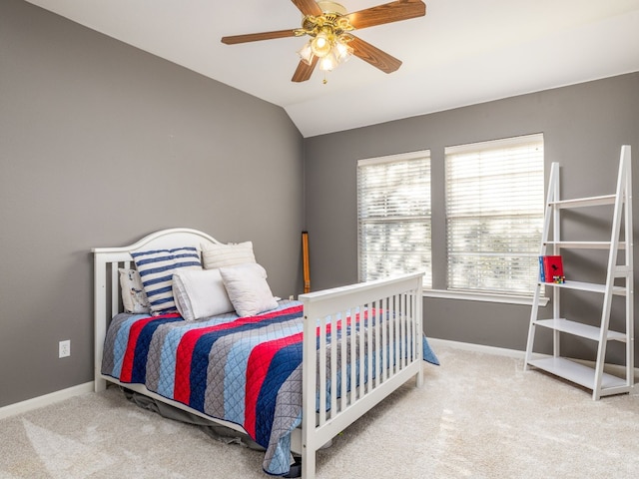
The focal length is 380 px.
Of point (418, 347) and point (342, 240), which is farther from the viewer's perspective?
point (342, 240)

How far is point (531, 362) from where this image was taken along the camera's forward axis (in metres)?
3.01

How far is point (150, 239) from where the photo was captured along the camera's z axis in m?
2.96

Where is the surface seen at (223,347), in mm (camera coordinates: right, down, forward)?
(-503, 565, 2008)

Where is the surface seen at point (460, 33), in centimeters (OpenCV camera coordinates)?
(100, -147, 274)

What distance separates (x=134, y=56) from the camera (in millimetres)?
2961

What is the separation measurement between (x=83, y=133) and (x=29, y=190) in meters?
0.53

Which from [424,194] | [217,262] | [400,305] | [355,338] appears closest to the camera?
[355,338]

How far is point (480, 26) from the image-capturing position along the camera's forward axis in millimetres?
2645

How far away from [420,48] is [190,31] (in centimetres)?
171

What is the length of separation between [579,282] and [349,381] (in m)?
2.19

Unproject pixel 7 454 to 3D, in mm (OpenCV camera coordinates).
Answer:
(-1535, 1058, 1893)

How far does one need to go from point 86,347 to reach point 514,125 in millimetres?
3831

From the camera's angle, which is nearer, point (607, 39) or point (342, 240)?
point (607, 39)

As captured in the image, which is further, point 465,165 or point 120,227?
point 465,165

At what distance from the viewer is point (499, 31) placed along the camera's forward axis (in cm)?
272

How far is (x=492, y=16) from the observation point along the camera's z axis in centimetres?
252

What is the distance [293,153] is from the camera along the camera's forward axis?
14.8 feet

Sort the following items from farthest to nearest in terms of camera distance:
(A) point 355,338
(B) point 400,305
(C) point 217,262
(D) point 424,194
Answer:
(D) point 424,194 → (C) point 217,262 → (B) point 400,305 → (A) point 355,338

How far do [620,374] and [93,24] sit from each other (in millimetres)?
4586

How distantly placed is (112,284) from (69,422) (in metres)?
0.91

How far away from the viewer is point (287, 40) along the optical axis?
2.84 metres

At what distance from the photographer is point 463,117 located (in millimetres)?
3619
